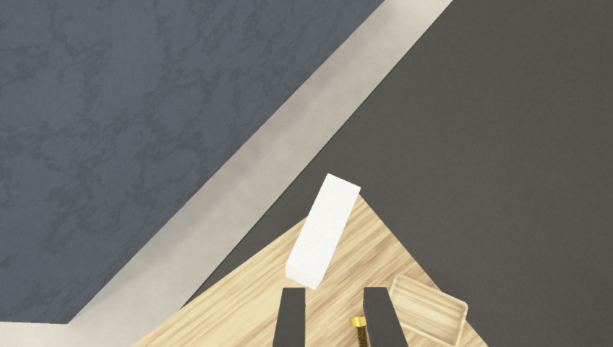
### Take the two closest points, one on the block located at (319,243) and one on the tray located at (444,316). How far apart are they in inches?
2.9

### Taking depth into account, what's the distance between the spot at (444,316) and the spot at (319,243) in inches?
6.9

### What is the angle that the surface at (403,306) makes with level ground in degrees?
0

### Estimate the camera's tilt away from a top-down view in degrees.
22

